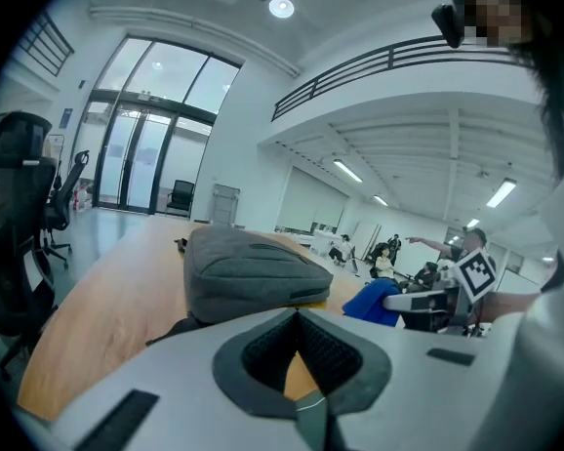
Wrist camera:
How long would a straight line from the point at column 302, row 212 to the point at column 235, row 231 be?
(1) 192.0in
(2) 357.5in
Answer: 1
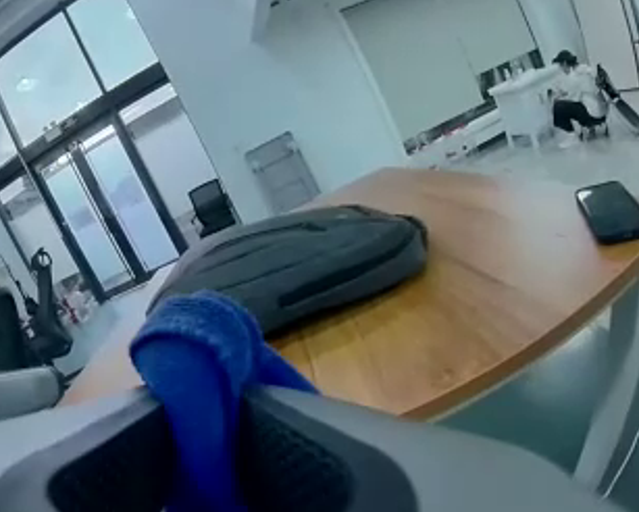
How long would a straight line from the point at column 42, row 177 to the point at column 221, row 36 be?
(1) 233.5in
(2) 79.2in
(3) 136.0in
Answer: 3
